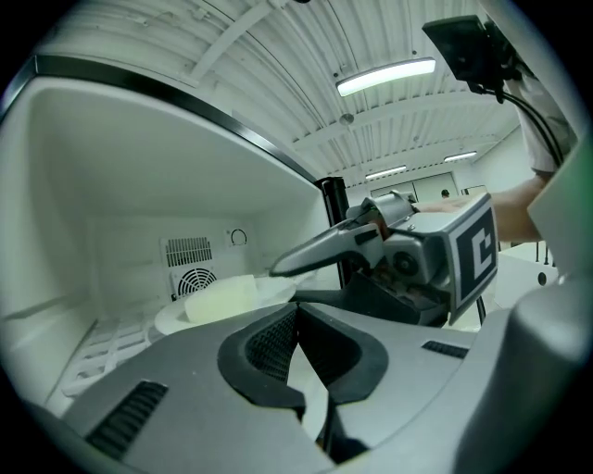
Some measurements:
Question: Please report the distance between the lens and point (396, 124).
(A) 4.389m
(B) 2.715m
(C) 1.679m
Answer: (B)

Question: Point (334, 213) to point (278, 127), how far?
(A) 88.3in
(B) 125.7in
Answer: (B)

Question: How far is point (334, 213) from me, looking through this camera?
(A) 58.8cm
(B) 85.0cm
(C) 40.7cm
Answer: (C)

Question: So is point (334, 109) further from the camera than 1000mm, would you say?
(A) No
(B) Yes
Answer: (B)

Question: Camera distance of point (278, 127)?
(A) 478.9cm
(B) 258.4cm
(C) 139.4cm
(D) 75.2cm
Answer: (B)

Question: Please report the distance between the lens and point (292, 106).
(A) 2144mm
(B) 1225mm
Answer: (A)

